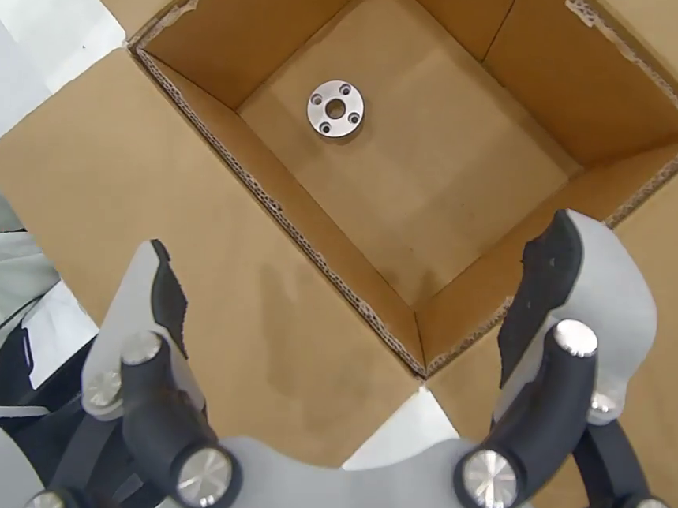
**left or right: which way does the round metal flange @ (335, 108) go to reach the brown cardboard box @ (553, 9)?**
right

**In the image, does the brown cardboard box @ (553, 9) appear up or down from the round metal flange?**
up

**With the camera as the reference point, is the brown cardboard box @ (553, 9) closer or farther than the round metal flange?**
closer

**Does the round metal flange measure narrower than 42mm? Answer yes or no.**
no

